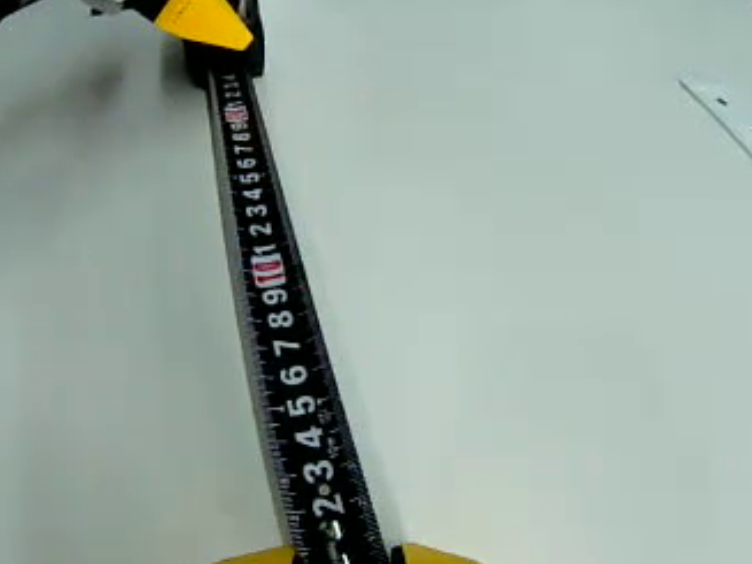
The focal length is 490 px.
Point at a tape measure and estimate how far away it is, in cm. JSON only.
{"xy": [323, 491], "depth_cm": 11.5}
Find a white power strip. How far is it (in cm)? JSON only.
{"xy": [725, 104], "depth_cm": 23.9}
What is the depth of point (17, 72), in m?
0.295
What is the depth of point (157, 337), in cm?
15.7
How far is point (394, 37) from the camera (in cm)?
27.0
